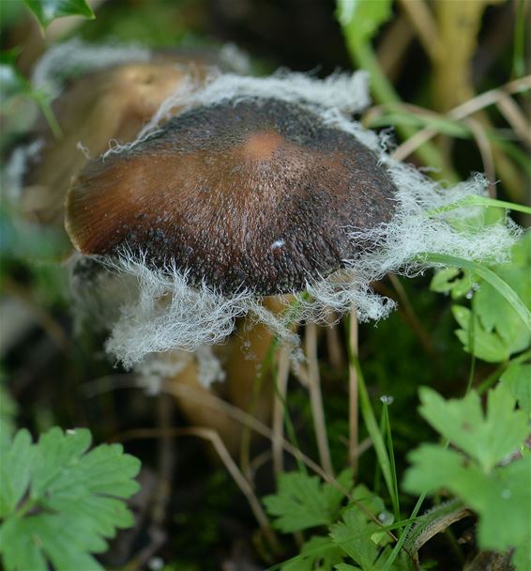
| the plant stem at 318,398 width (real) (mm) | 2 |
| further back: the mushroom cap at 235,196 or the blurred green stem at 392,97 | blurred green stem |
| the mushroom cap at 235,196 actual length (mm) | 52 |
| depth reading for the plant stem at 318,398 (mm) | 194 |
| the thin grass stalk at 373,424 observed depth (mm) | 176 |
| the thin grass stalk at 373,424 breadth (mm) | 2 |
